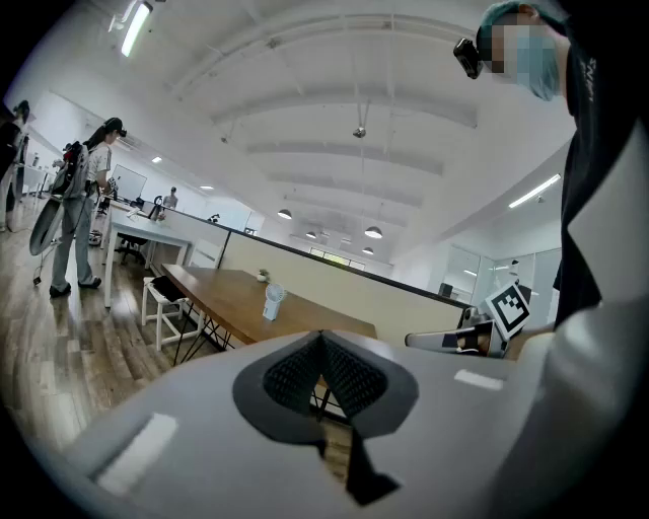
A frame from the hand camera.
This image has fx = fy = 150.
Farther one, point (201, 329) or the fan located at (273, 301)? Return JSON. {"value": "point (201, 329)"}
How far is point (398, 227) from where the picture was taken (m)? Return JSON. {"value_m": 5.31}
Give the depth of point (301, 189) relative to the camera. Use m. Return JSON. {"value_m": 5.21}
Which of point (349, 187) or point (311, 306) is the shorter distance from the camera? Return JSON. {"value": "point (311, 306)"}
